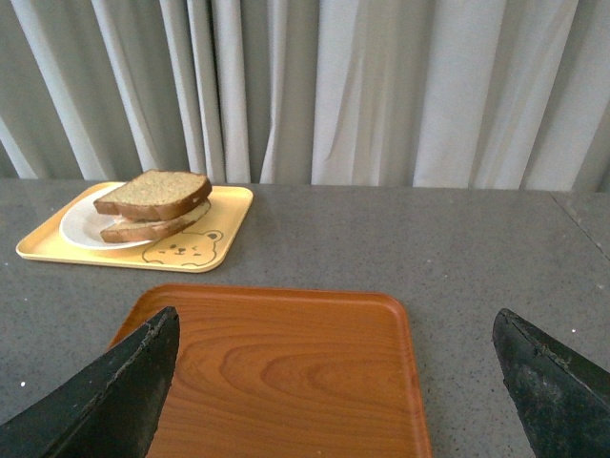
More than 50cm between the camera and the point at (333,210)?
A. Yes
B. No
A
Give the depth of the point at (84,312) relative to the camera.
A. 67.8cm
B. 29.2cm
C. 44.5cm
C
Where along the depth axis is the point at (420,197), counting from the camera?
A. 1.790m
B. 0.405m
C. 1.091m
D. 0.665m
D
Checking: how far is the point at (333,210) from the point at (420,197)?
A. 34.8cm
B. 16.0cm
B
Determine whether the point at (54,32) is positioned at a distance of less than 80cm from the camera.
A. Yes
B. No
A
